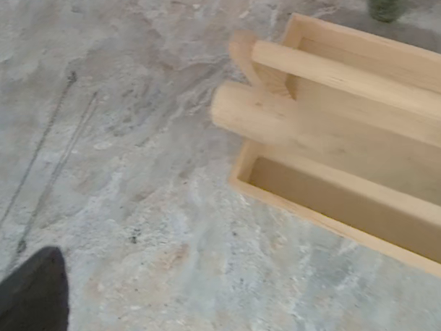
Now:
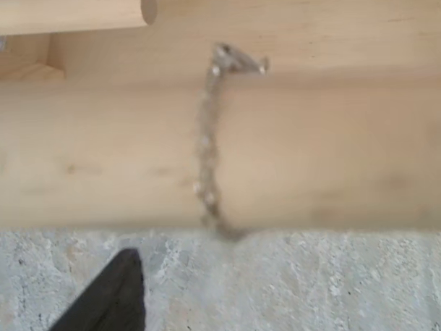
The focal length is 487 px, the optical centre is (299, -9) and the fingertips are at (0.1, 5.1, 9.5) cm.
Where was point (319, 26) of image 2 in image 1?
out of view
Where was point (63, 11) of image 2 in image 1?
[406, 96]
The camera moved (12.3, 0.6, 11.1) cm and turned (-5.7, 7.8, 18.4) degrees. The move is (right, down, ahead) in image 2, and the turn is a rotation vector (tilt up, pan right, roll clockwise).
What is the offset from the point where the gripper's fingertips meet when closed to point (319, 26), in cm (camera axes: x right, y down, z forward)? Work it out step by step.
Match in image 1: out of view, so can't triangulate
Depth: about 31.6 cm
Right of the camera: about 1.3 cm
Down from the camera: about 2.1 cm
From the fingertips = (right, down, depth) - fingertips = (1.3, 2.1, 31.6) - (0.1, 5.1, 9.5) = (1.2, -3.0, 22.1) cm
Between the fingers? no
